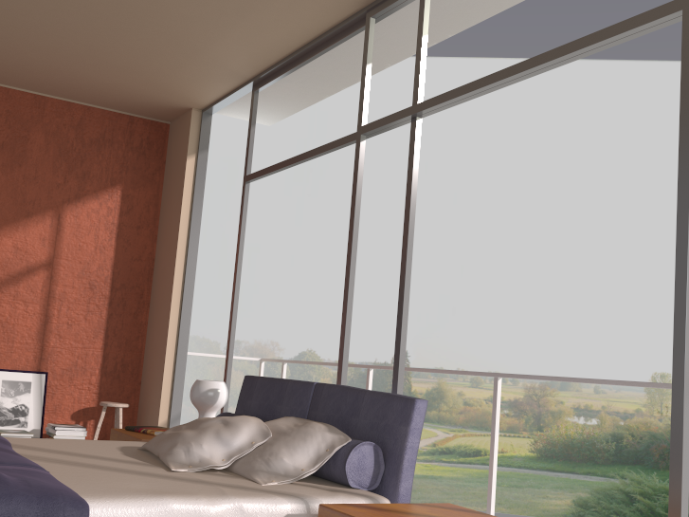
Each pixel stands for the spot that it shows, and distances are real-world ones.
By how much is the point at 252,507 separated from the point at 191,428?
98 cm

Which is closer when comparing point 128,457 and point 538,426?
point 128,457

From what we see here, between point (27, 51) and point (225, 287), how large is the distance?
18591 millimetres

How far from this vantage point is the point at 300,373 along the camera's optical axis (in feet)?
78.3

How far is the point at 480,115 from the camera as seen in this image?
24140 millimetres

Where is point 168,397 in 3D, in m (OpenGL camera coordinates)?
(-1.45, -1.15, -6.91)

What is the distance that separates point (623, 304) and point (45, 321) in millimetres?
18695

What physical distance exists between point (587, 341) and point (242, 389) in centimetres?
1947

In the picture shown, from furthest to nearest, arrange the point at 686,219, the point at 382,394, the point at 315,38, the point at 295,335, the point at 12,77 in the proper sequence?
the point at 295,335 > the point at 12,77 > the point at 315,38 > the point at 382,394 > the point at 686,219

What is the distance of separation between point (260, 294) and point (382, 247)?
3.80 metres

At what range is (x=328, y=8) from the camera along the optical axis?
502 cm

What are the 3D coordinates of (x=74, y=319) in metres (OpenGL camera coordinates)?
(-2.30, -0.52, -7.14)

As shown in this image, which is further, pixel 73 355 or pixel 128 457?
pixel 73 355

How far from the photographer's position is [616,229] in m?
23.1

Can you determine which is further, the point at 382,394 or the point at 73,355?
the point at 73,355

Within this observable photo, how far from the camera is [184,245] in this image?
7078mm

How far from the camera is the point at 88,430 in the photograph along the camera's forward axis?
7.13m

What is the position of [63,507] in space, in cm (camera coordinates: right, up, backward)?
(-84, -74, -250)

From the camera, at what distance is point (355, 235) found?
187 inches

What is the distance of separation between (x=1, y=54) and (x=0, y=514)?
4742mm

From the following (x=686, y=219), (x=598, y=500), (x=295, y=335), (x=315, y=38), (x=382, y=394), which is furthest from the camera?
(x=295, y=335)

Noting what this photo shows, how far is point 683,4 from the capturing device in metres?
2.97

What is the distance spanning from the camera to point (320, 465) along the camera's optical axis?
330 cm
